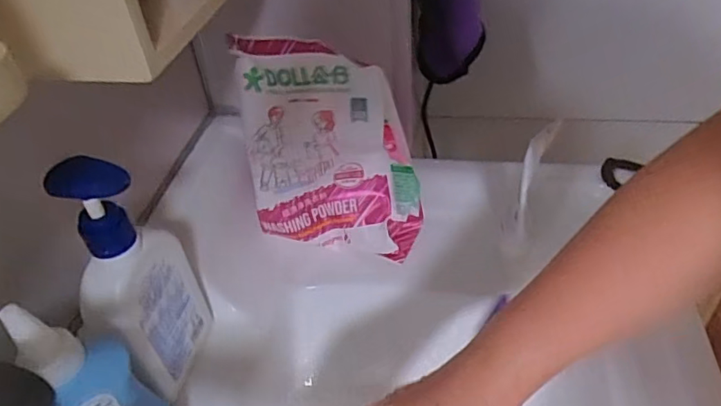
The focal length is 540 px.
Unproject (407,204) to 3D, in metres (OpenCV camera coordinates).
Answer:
(0.045, 0.002, 0.518)

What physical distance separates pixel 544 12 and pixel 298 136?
17.73 inches

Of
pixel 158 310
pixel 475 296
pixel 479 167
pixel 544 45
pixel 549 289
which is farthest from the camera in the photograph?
pixel 544 45

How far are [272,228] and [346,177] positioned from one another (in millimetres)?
86

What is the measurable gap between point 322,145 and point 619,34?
0.554 m

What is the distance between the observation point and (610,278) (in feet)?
0.955

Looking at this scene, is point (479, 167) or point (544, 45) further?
point (544, 45)

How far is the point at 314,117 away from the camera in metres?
0.446

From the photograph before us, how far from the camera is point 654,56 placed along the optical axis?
813 mm

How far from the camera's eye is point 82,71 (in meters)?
0.286

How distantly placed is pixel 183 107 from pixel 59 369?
1.057 feet

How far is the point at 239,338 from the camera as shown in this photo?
479 mm

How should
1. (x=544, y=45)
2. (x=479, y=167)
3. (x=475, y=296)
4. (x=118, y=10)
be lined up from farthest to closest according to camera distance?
(x=544, y=45), (x=479, y=167), (x=475, y=296), (x=118, y=10)

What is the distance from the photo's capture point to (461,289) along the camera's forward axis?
0.507m

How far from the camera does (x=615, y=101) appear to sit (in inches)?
33.66

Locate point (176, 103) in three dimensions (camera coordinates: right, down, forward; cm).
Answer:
(-18.5, -10.0, 54.7)

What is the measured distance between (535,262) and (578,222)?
0.061m

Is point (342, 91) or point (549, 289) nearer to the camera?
point (549, 289)

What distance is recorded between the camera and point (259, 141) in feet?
1.531

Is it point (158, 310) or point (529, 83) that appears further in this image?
point (529, 83)

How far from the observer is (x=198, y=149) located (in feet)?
1.814

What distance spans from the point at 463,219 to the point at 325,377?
0.684 ft

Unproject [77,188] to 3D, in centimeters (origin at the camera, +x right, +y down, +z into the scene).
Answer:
(-16.4, -0.8, 31.6)
